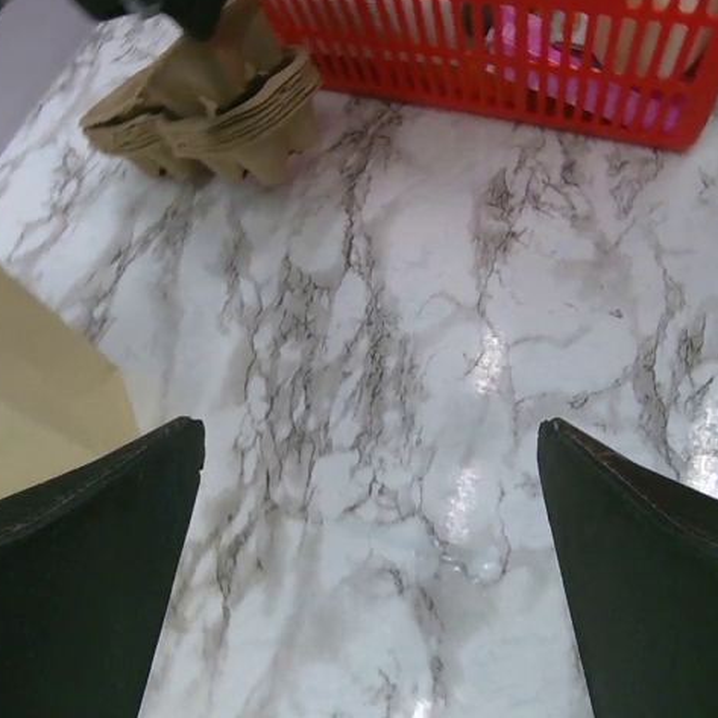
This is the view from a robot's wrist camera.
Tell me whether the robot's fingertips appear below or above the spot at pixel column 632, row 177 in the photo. The robot's fingertips appear below the spot at pixel column 632, row 177 in the photo.
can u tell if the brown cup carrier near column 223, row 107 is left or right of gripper I'm going with left.
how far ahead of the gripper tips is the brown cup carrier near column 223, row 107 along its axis Looks like 302 mm.
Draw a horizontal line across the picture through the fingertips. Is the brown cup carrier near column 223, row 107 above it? Yes.
